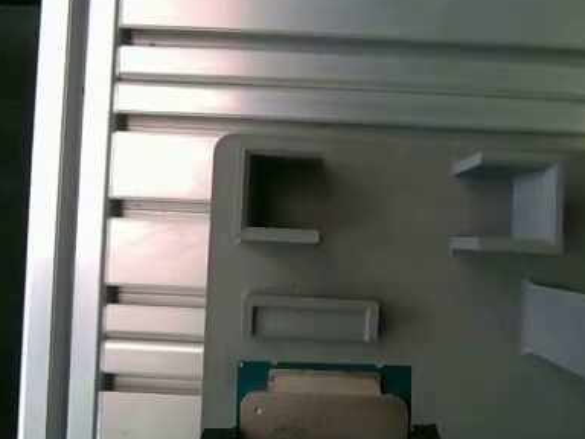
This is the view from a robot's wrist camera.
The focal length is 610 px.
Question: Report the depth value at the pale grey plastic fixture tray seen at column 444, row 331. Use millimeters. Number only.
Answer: 271

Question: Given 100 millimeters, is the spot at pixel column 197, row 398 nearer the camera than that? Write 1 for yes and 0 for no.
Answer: 0

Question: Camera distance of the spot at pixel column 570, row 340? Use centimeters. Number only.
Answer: 22.9

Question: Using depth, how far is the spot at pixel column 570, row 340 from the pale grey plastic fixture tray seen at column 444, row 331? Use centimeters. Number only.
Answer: 5.6

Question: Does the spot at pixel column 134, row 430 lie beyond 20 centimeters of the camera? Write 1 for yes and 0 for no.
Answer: 1

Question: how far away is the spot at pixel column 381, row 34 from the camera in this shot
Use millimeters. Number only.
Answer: 280

